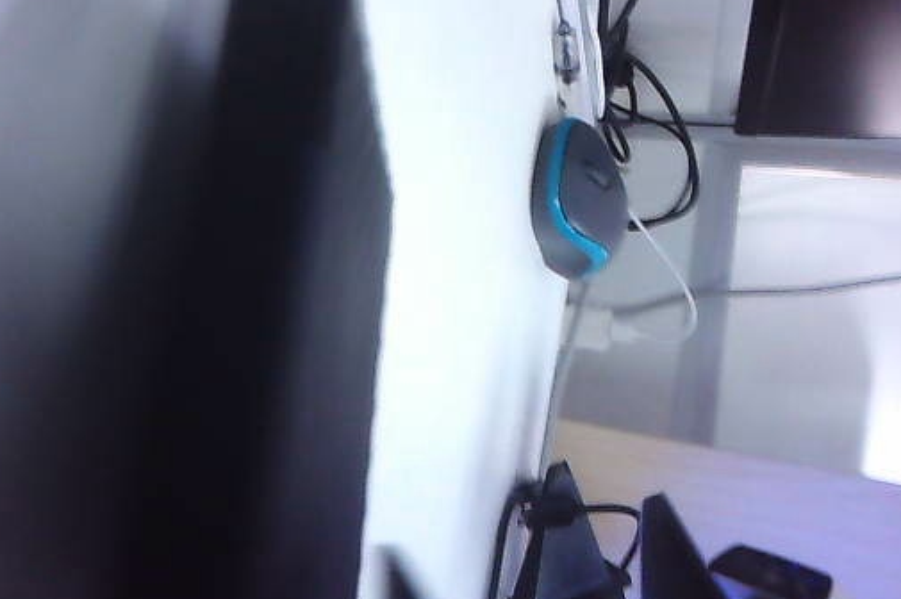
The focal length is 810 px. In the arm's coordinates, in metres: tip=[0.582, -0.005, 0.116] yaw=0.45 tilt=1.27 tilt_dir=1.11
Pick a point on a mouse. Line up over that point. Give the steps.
Mouse: pixel (578, 200)
Spot straight below the gripper: (79, 540)
Error right in the picture ≈ 0.322 m
Error up in the picture ≈ 0.100 m
Picture right, in the arm's axes = (cos(yaw), sin(yaw)) = (cos(0.45), sin(0.45)) = (0.900, 0.435)
Picture up, in the arm's axes = (-sin(yaw), cos(yaw)) = (-0.435, 0.900)
Move = error right · picture right + error up · picture up = 0.322 · (0.900, 0.435) + 0.100 · (-0.435, 0.900) = (0.246, 0.230) m
Target = tip + move = (0.582, -0.005) + (0.246, 0.230) = (0.828, 0.225) m
Distance to move = √(0.246² + 0.230²) = 0.337 m
Lined up already (within 0.02 m)? 0.337 ≥ 0.02, so no
